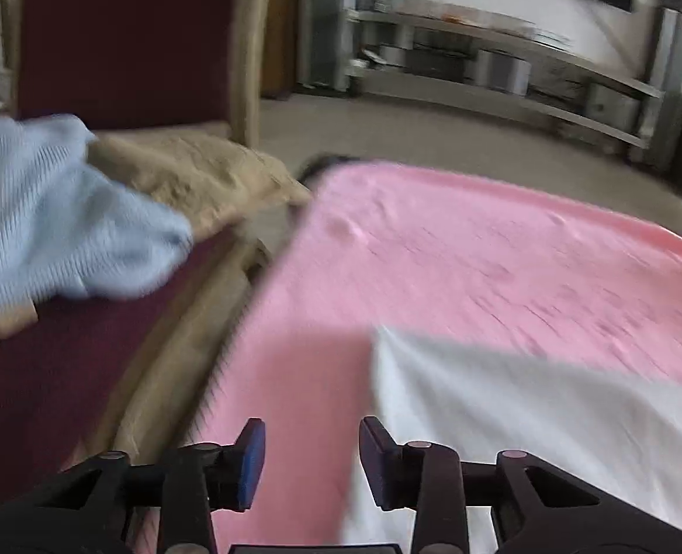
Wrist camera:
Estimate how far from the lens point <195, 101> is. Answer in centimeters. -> 39.5cm or so.
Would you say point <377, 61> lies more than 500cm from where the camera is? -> no
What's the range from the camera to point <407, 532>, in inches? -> It's about 7.3in away.
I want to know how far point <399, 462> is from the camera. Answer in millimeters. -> 99mm or so.
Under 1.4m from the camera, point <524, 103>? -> no
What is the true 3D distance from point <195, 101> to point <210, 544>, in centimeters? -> About 42.1cm.
